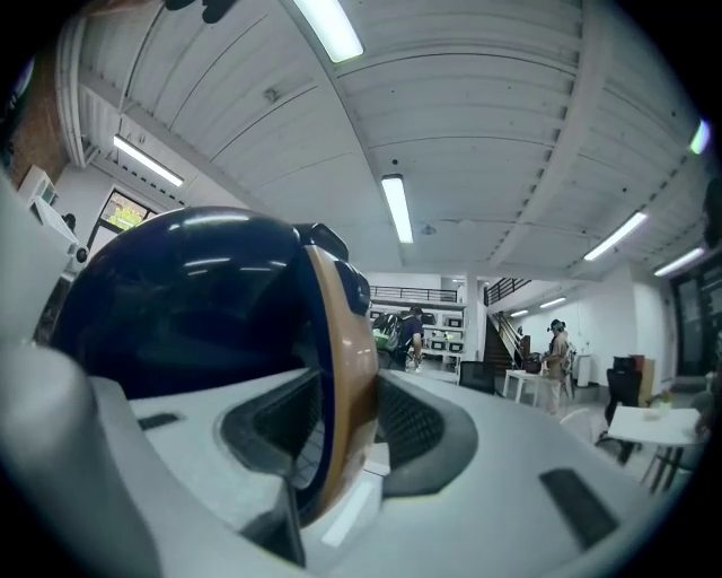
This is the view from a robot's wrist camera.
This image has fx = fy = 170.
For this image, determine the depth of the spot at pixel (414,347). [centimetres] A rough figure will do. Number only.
166

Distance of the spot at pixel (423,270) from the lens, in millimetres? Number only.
3410

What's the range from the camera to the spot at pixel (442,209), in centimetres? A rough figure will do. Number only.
197

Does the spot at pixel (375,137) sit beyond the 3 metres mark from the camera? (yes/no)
no

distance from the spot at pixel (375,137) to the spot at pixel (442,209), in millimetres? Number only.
1254

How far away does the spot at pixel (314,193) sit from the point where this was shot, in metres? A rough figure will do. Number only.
2.08

